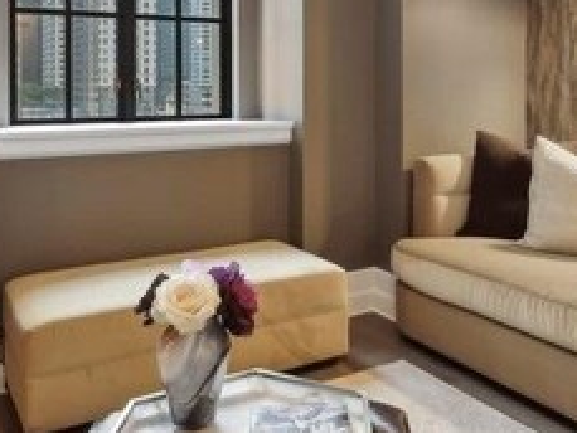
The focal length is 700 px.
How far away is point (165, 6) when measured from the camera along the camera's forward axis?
3.55 metres

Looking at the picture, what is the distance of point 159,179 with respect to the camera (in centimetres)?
343

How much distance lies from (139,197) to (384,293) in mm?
1387

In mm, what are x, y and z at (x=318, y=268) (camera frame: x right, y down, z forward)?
(145, 207, 3091)

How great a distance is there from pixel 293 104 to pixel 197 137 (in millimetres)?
536

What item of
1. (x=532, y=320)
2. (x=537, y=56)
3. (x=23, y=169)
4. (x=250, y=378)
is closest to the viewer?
(x=250, y=378)

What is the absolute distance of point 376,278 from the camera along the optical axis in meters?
3.86

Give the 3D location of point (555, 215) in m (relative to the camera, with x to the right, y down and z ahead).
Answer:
(1.13, -0.01, 2.85)

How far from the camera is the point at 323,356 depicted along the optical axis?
122 inches

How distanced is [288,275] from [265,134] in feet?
2.90

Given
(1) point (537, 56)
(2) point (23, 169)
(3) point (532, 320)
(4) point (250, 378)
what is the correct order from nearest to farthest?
(4) point (250, 378), (3) point (532, 320), (2) point (23, 169), (1) point (537, 56)

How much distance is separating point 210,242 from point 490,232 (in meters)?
1.37

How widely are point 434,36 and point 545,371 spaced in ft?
5.90

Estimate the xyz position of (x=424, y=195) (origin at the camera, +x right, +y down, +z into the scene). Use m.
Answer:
(0.68, -0.12, 3.43)

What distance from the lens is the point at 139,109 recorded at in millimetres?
3572

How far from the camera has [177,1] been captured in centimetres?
358

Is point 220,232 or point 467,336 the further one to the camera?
point 220,232

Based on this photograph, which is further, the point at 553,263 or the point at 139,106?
the point at 139,106

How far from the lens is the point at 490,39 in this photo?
368 cm

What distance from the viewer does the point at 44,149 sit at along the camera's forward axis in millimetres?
3042

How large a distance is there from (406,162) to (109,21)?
163 cm

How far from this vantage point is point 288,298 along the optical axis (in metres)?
2.97
